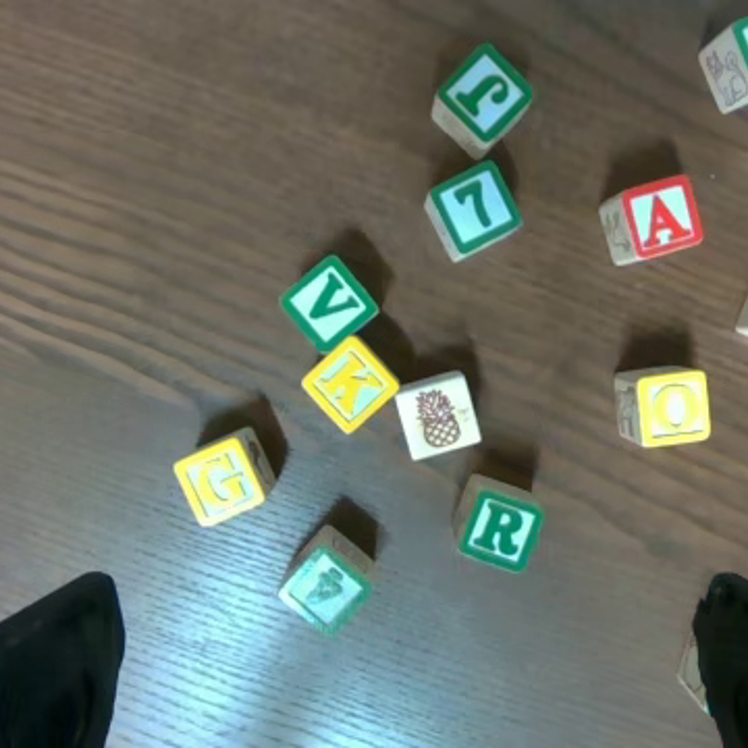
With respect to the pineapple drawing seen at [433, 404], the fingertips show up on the left side of the frame.
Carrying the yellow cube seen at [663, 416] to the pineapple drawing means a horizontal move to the left in the frame.
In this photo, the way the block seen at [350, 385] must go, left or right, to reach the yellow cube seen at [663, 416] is right.
